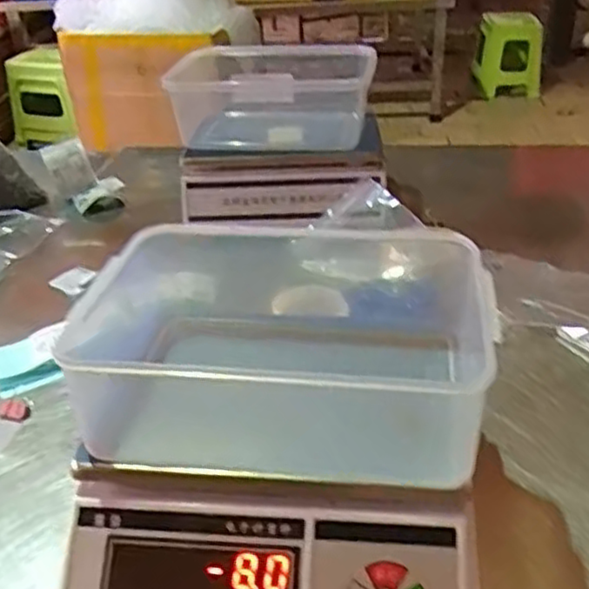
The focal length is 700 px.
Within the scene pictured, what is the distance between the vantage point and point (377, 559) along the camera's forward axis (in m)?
0.43

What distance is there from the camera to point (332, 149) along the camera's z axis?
3.257ft

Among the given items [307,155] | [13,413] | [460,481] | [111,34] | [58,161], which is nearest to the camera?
[460,481]

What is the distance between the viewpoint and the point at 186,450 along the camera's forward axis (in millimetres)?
467

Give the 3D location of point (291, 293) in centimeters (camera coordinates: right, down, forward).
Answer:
(-0.3, -0.1, 79.8)

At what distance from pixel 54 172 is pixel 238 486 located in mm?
755

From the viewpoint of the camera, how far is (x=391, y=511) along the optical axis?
1.448 ft

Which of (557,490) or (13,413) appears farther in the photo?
(13,413)

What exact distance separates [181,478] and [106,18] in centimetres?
209.9

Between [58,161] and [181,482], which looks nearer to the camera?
[181,482]

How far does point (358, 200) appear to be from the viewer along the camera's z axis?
0.90 metres

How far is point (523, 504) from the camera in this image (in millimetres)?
544

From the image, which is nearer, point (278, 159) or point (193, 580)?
point (193, 580)

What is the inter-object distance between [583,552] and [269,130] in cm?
68.5

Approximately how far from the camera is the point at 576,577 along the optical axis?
0.50 m

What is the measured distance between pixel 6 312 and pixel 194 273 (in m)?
0.23

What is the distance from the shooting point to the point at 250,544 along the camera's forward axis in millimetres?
445

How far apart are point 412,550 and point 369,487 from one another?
4.6 cm

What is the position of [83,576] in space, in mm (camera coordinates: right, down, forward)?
(-136, 182, 451)

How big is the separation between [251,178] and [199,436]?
0.54m

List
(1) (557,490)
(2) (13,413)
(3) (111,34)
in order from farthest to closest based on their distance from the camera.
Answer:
1. (3) (111,34)
2. (2) (13,413)
3. (1) (557,490)

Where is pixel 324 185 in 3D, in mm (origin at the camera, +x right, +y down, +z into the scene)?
(41, -147, 944)

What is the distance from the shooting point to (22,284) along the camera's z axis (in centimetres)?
89.8
